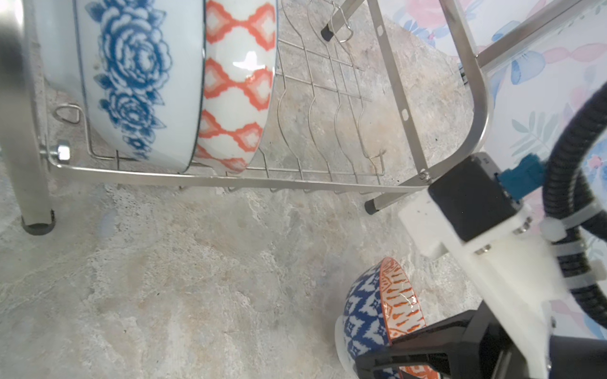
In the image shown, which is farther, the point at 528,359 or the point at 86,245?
the point at 86,245

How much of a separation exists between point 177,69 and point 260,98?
38mm

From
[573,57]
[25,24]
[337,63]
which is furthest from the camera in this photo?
[573,57]

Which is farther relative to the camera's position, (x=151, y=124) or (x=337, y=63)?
(x=337, y=63)

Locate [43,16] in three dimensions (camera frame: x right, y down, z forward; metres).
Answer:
(-0.099, -0.061, 0.125)

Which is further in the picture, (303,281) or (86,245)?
(303,281)

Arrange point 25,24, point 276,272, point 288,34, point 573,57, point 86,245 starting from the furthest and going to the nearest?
1. point 573,57
2. point 288,34
3. point 276,272
4. point 86,245
5. point 25,24

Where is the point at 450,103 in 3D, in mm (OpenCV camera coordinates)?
(280, -151, 648)

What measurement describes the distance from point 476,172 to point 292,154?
0.21 meters

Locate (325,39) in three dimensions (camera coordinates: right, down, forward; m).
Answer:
(0.027, -0.185, 0.453)

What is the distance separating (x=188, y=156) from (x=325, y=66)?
0.32 m

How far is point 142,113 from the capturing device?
0.13m

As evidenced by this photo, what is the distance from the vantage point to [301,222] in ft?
1.03

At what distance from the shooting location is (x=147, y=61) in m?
0.12

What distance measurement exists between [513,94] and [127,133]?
0.80m

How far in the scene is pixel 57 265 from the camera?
18.4cm

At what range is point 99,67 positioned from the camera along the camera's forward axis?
0.403 feet

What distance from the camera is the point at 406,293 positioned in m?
0.24

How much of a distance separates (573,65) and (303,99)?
1.930 ft

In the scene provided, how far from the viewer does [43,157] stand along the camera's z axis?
5.08 inches

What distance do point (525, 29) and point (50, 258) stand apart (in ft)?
2.78

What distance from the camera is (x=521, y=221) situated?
143mm

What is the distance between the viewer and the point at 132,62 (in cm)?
12.1
